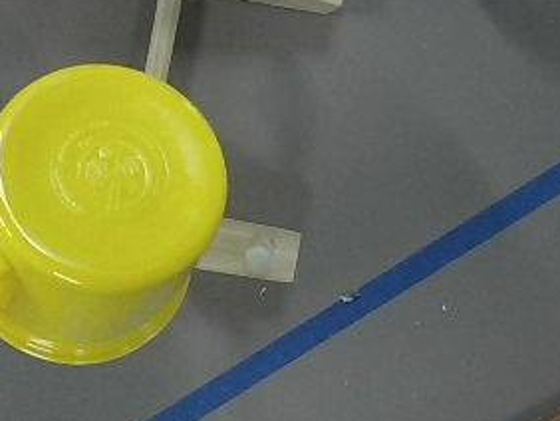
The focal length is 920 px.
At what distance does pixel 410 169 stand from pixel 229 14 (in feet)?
0.294

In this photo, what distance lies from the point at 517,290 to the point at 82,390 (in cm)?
16.8

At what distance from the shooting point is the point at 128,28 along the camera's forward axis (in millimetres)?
345

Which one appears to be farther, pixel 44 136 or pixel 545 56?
pixel 545 56

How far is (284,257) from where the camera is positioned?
13.01 inches

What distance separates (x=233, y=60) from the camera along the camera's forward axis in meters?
0.347

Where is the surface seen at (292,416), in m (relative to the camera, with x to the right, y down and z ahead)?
(0.005, 0.077, 0.350)

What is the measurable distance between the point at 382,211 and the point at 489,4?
0.087 meters

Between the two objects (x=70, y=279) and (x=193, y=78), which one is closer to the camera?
(x=70, y=279)

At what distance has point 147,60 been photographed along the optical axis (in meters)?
0.338

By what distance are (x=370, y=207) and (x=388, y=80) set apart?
0.048 meters

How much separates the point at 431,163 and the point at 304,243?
0.184 ft

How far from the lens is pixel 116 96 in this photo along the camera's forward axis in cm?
25.0

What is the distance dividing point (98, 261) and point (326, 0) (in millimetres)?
144

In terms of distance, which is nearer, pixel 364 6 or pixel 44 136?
pixel 44 136

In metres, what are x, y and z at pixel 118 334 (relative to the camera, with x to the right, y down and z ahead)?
(-0.048, 0.037, 0.273)

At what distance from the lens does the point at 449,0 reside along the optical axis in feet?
1.142

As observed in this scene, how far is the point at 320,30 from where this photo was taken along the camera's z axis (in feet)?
1.139

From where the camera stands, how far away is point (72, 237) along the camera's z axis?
0.233 m

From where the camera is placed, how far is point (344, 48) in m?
0.348

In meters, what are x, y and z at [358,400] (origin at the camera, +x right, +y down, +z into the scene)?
(0.029, 0.071, 0.350)
